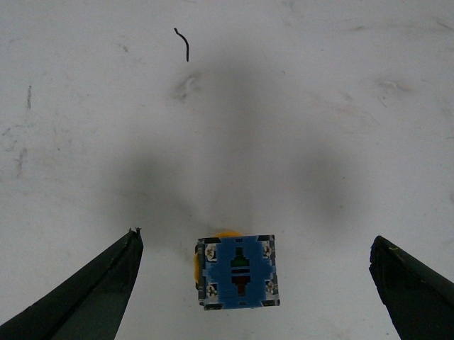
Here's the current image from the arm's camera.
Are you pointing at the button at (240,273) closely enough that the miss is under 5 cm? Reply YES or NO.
YES.
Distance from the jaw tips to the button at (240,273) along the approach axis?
Close to 0.6 cm.
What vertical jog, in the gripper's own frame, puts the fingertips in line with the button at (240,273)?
You'd move 2.7 cm down.
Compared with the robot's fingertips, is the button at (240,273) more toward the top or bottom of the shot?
The button at (240,273) is nearer the bottom of the shot than the robot's fingertips.
